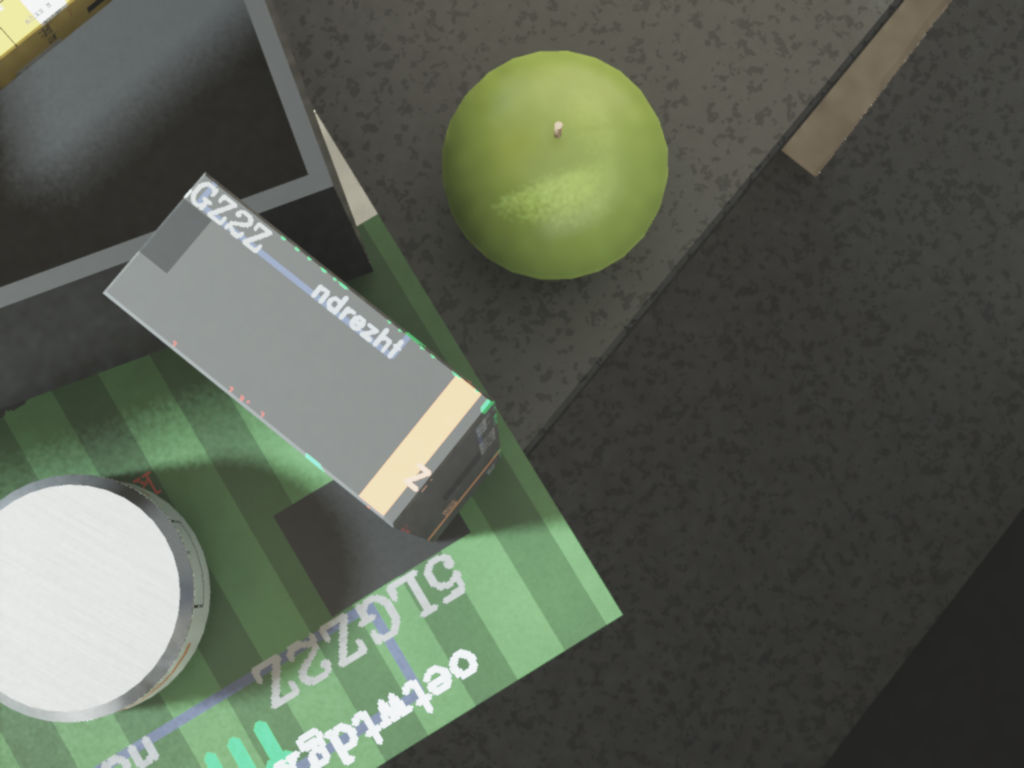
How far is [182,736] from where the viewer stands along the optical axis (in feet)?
1.68

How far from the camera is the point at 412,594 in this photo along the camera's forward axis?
0.52 meters

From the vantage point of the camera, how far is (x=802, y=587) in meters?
1.20

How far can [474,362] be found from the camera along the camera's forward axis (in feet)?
1.74

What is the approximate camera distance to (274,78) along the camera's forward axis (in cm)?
42.1

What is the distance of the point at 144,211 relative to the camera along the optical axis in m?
0.54

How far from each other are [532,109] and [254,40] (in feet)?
0.45

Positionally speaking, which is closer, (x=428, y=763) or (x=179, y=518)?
(x=179, y=518)

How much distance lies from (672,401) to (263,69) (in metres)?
0.73

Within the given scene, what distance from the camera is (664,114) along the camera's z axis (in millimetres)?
544

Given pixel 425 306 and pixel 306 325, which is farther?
pixel 425 306

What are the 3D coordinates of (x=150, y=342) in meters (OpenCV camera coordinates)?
(-0.132, -0.015, 0.515)

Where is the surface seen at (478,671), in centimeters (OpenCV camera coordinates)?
(-1.2, 10.5, 51.6)

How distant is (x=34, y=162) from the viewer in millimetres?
539

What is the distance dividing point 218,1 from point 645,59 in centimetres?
16.7

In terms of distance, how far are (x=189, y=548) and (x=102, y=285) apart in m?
0.11

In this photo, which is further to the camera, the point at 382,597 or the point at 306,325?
the point at 382,597

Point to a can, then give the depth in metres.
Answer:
(95,597), 0.485 metres
